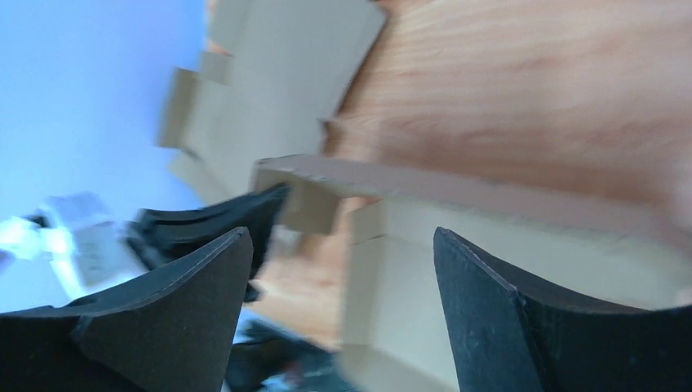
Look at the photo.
Prompt: The spot at pixel (221,308) is less than 30 centimeters from camera, true?
Response: Yes

Prompt: Estimate depth: the spot at pixel (126,102). A rough figure will do.
Response: 67 centimeters from the camera.

Prompt: i need the depth for the spot at pixel (99,213)
A rough figure will do.
Response: Depth: 20 centimeters.

Prompt: The spot at pixel (18,207) further away than the spot at pixel (534,15)?
Response: Yes

Prompt: What distance is the spot at pixel (139,222) from the camera at? A rough figure will do.
Response: It's roughly 26 centimeters from the lens.

